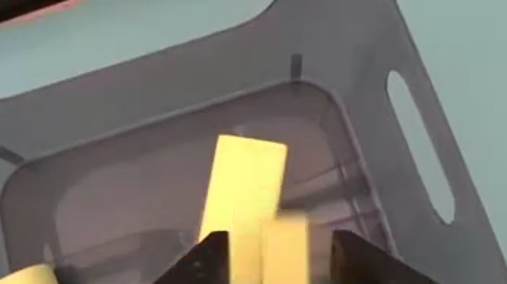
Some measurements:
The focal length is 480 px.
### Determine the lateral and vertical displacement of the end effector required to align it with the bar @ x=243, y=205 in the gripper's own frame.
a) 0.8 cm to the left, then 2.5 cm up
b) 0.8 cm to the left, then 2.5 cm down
b) 0.8 cm to the left, then 2.5 cm down

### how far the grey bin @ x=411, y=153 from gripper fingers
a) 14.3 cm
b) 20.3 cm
a) 14.3 cm

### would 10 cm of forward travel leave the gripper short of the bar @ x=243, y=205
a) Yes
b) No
b) No

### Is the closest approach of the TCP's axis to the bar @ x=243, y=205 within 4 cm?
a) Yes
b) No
a) Yes

